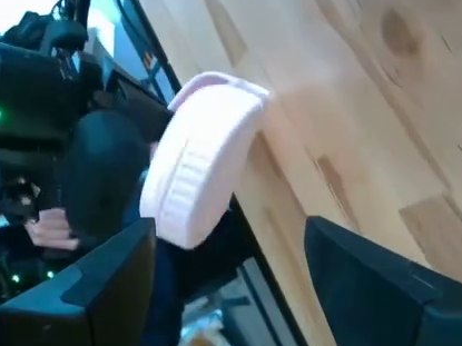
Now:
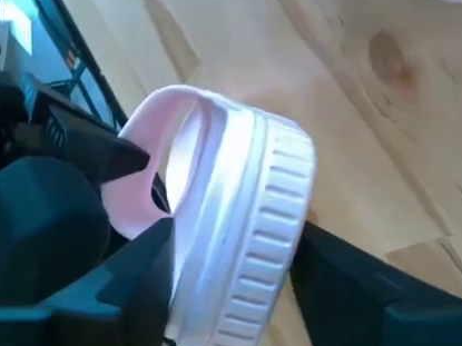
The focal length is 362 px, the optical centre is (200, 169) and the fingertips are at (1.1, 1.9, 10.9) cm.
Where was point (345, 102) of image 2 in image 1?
[363, 75]
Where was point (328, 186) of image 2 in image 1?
[350, 152]
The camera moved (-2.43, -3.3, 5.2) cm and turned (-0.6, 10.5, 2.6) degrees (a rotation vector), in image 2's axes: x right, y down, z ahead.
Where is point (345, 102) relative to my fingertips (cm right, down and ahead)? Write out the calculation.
Same point in image 1: (363, 75)
Lens distortion: small
Corrected for the turn = (363, 75) rotated by (0.6, -10.5, -2.6) degrees = (285, 71)
Shift in x = 285 − 345 = -60 px
Pixels from centre = 285 − 200 = 85 px
Depth = (focal length × move right − pixels from centre × move ahead) ÷ shift = (362 × (-2.43) − 85 × 5.2) ÷ (-60) = (-879.66 − 442) ÷ (-60) = -1321.66 ÷ (-60) = 22.0 cm
Right of the camera = (x − centre x) × depth ÷ focal length = (345 − 200) × 22.0 ÷ 362 = 8.8 cm
Down from the camera = (y − centre y) × depth ÷ focal length = (102 − 169) × 22.0 ÷ 362 = -4.1 cm
From the fingertips = (right, down, depth) − fingertips = (8.8, -4.1, 22.0) − (1.1, 1.9, 10.9) = (7.7, -6.0, 11.1) cm
Would closing now pinch that exact spot? no
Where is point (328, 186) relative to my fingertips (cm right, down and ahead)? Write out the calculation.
Same point in image 1: (350, 152)
Lens distortion: small
Corrected for the turn = (350, 152) rotated by (0.6, -10.5, -2.6) degrees = (276, 144)
Shift in x = 276 − 328 = -52 px
Pixels from centre = 276 − 200 = 76 px
Depth = (focal length × move right − pixels from centre × move ahead) ÷ shift = (362 × (-2.43) − 76 × 5.2) ÷ (-52) = (-879.66 − 395.2) ÷ (-52) = -1274.86 ÷ (-52) = 24.5 cm
Right of the camera = (x − centre x) × depth ÷ focal length = (328 − 200) × 24.5 ÷ 362 = 8.7 cm
Down from the camera = (y − centre y) × depth ÷ focal length = (186 − 169) × 24.5 ÷ 362 = 1.2 cm
From the fingertips = (right, down, depth) − fingertips = (8.7, 1.2, 24.5) − (1.1, 1.9, 10.9) = (7.6, -0.7, 13.6) cm
Would closing now pinch that exact spot? no
